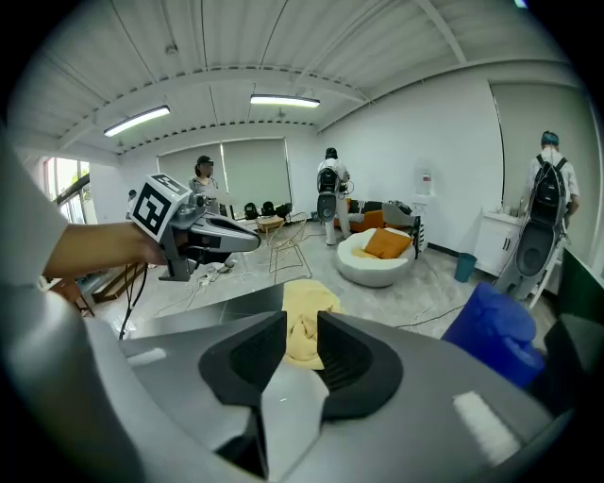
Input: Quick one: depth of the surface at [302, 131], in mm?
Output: 3726 millimetres
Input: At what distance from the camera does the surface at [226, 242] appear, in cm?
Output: 19.9 centimetres
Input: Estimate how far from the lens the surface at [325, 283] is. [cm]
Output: 162.8 centimetres
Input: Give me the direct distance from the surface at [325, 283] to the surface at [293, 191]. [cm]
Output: 347.4 centimetres
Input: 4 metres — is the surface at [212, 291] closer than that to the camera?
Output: yes
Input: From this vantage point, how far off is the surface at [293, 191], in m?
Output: 4.365 metres
